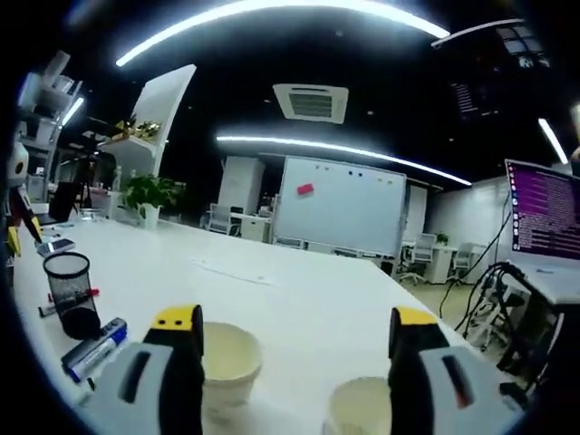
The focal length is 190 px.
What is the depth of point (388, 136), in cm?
312.3
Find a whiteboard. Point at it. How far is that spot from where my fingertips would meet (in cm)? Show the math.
Where the fingertips would meet: at (314, 295), depth ≈ 12.8 cm
Whiteboard: at (351, 210), depth ≈ 129.9 cm
Ahead = object depth - fingertip depth = 129.9 - 12.8 = 117.1 cm
Right of the fingertips ≈ 35.3 cm
Down from the fingertips ≈ -10.6 cm
Distance = √(ahead² + right² + down²) = √(117.1² + 35.3² + (-10.6)²) = 122.8 cm
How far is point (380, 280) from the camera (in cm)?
68.4
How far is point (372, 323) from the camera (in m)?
0.341
